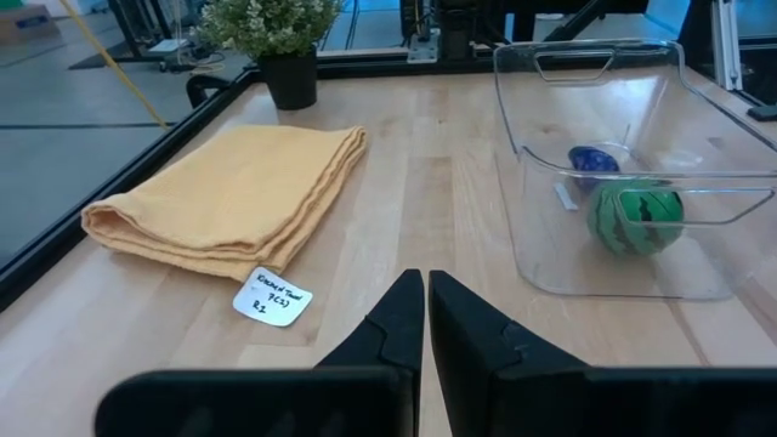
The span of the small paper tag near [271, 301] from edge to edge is 1.3 in.
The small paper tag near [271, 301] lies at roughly 11.4 in from the camera.
